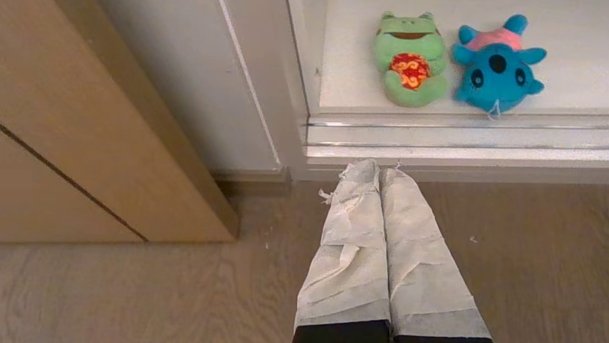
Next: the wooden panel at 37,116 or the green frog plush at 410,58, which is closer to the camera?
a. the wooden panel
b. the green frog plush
a
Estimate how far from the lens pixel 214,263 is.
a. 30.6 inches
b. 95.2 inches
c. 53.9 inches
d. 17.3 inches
a
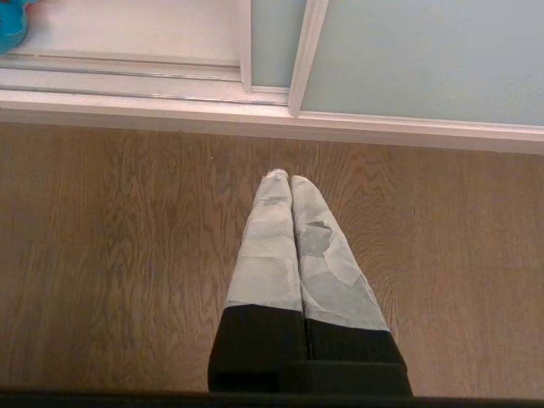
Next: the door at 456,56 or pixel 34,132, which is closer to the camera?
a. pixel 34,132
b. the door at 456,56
b
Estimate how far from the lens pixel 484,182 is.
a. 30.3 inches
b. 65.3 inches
a
